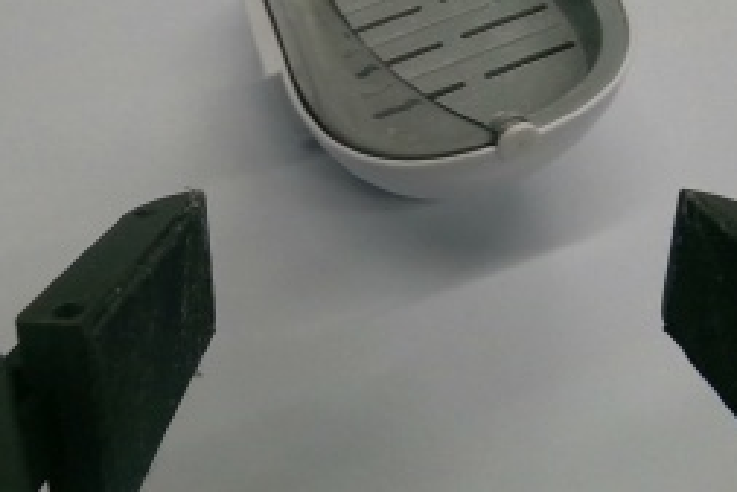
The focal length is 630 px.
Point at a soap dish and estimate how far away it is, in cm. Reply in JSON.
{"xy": [441, 4], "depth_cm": 18.5}
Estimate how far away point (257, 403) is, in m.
0.146
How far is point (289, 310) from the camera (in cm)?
16.0
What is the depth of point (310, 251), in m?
0.171
